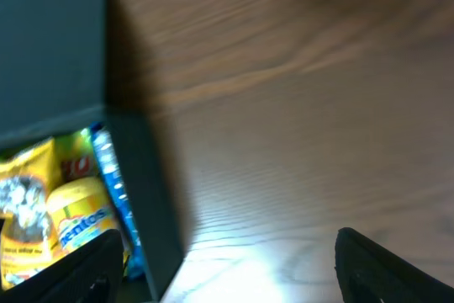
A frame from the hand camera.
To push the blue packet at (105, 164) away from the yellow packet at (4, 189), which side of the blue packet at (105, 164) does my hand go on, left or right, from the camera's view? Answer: left
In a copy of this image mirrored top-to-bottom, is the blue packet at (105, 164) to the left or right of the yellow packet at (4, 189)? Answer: right
